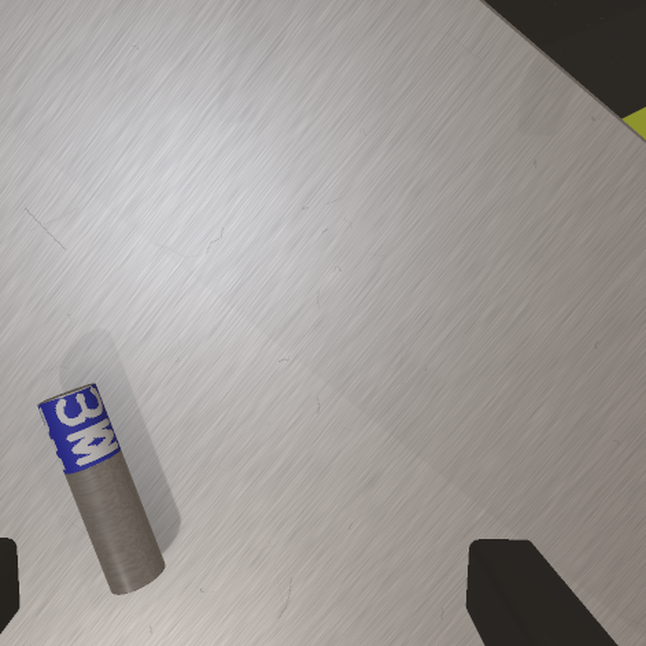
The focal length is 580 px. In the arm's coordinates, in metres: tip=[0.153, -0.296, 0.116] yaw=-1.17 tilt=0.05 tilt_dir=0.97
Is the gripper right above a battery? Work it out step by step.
Battery: at (103, 488)
Going straight down, the gripper lands at: (273, 431)
Error right in the image ≈ -0.052 m
Error up in the image ≈ -0.014 m
Image right, in the arm's axes = (cos(yaw), sin(yaw)) = (cos(-1.17), sin(-1.17)) = (0.390, -0.921)
Image up, in the arm's axes = (-sin(yaw), cos(yaw)) = (0.921, 0.390)
Move = error right × image right + error up × image up = -0.052 × (0.390, -0.921) + (-0.014) × (0.921, 0.390) = (-0.033, 0.042) m
Target = tip + move = (0.153, -0.296) + (-0.033, 0.042) = (0.120, -0.254) m
Distance to move = √((-0.033)² + 0.042²) = 0.053 m
Lined up (within 0.02 m)? 0.053 ≥ 0.02, so no
